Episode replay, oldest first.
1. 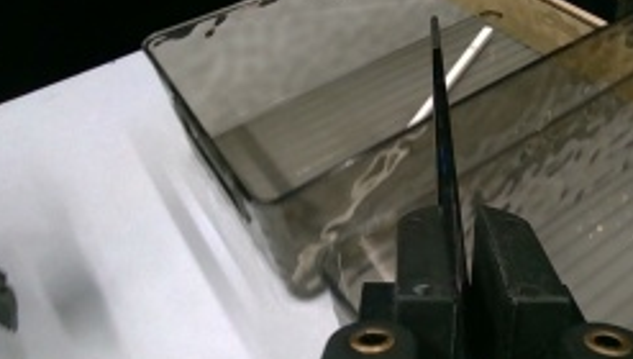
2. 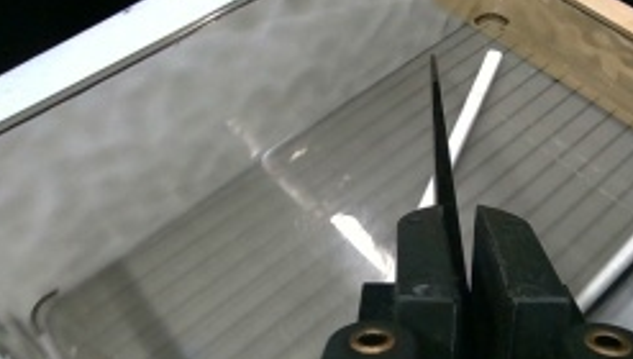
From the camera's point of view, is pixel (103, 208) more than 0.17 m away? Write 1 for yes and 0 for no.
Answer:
1
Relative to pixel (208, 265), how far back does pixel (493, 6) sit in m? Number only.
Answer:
0.056
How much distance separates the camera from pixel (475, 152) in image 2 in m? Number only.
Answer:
0.238
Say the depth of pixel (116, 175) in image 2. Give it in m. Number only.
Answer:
0.214
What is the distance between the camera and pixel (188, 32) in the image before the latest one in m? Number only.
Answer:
0.335
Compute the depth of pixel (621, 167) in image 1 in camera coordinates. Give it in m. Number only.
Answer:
0.295
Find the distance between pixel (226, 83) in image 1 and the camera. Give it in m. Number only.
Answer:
0.365
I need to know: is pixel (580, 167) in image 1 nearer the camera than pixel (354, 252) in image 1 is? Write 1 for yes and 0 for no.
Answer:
0
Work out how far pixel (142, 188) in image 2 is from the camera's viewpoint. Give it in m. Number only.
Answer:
0.224
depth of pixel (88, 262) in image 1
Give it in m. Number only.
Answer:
0.326
